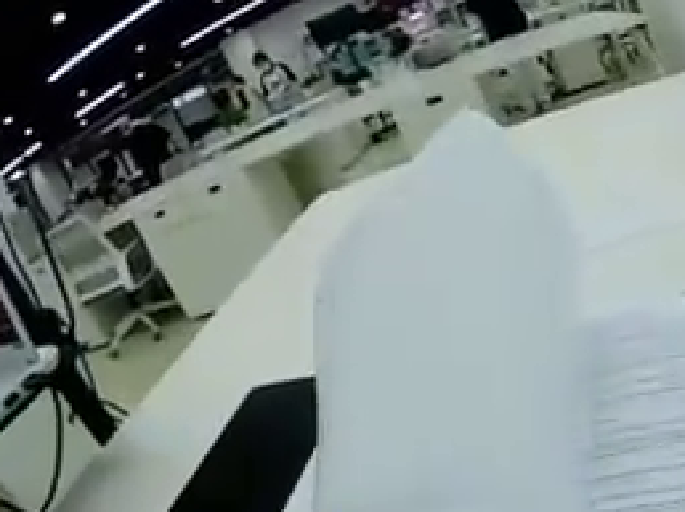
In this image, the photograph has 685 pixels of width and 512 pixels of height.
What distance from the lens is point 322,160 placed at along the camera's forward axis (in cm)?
357.6

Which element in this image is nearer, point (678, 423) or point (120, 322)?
point (678, 423)

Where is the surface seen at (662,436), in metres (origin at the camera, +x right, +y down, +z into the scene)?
(0.164, 0.088, 0.241)

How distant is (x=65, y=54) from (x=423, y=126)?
435.1 cm

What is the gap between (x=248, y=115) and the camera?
17.876 ft

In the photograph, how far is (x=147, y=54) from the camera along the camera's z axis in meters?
5.328

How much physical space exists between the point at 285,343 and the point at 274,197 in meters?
2.267

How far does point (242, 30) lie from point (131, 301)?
11.527ft

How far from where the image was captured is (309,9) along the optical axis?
18.418ft

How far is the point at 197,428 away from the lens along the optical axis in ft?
1.588

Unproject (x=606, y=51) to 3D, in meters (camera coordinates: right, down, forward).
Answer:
(2.241, -1.743, 4.151)

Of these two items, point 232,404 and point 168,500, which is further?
point 232,404

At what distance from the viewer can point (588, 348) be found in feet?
1.097

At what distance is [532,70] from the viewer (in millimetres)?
4363

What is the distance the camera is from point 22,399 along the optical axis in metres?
0.383

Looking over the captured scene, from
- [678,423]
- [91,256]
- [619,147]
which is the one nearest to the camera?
[678,423]

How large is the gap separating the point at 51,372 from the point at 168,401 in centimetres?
17.7

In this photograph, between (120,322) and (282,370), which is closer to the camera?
(282,370)

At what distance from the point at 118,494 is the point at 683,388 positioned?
43.9 centimetres

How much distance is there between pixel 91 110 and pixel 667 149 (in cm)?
584.6

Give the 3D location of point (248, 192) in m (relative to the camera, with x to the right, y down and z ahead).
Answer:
(-0.438, -0.301, 2.590)

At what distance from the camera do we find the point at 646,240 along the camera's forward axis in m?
0.439

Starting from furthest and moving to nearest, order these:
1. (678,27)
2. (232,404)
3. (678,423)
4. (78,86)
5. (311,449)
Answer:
(78,86)
(678,27)
(232,404)
(311,449)
(678,423)
